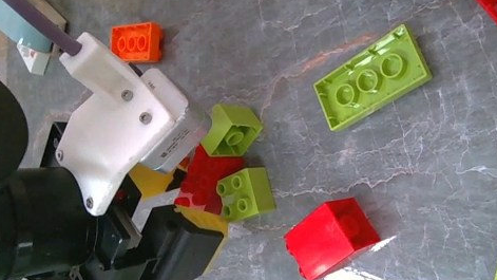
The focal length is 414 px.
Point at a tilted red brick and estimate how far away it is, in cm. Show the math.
Location: (330, 235)
Edges: (295, 260), (366, 213)
Span in pixels = sqrt((366 - 295)^2 + (260 - 213)^2) = 85 px
Real span ≈ 5.0 cm
Depth = focal length * real span / span in pixels = 414 * 5.0 / 85 = 24.4 cm
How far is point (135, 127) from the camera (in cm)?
20.0
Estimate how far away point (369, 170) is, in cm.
24.5
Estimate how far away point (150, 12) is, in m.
0.368
